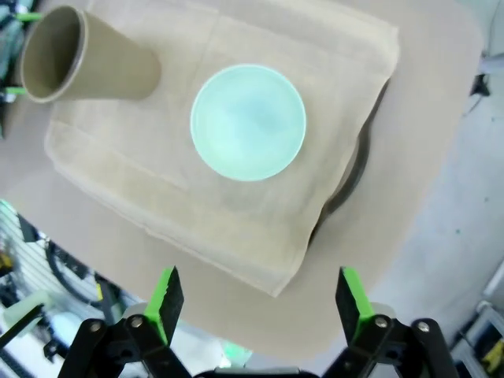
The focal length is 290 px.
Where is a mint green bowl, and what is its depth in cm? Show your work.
Pixel: (247, 114)
Edges: (190, 123), (305, 123)
Apparent span = 305 - 190 = 115 px
Physical span ~ 11.5 cm
Distance from the camera = focal length * physical span / apparent span = 290 * 11.5 / 115 = 29.0 cm
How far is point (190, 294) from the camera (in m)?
0.395
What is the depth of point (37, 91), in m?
0.196
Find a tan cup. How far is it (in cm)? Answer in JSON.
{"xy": [55, 67], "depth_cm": 22.6}
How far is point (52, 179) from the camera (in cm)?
38.8
